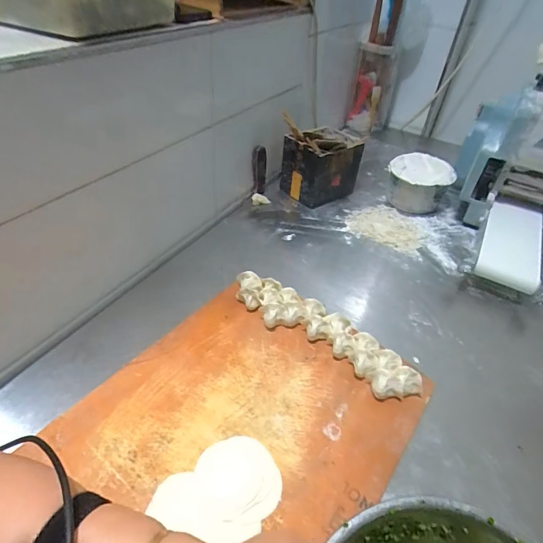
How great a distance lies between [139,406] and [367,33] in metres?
1.15

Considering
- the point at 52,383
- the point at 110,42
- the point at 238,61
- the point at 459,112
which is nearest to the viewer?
the point at 110,42

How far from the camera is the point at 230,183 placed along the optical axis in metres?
0.84

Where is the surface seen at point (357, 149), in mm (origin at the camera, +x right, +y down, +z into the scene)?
(197, -279, 849)

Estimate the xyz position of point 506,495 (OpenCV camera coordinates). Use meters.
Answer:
(0.286, 0.272, 0.453)

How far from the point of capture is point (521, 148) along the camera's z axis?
74.6 cm

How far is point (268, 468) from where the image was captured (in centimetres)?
43.9

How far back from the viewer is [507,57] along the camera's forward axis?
121.8 cm

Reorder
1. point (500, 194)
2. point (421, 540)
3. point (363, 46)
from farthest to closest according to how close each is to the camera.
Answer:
point (363, 46)
point (500, 194)
point (421, 540)

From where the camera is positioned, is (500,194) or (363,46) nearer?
(500,194)

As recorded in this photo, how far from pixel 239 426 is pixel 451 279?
0.51 meters

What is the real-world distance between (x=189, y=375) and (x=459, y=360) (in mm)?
414

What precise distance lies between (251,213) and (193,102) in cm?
28.0

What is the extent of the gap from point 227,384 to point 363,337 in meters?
0.21

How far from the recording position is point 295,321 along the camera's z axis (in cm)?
59.2

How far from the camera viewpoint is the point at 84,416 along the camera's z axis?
46.7cm

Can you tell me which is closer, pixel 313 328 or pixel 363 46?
pixel 313 328

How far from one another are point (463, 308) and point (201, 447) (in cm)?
52.5

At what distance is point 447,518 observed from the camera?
0.35m

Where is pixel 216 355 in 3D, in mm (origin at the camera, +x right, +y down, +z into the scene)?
(-81, 124, 548)

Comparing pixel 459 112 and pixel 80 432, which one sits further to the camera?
pixel 459 112

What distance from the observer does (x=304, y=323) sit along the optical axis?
588mm

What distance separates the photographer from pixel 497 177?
2.651ft
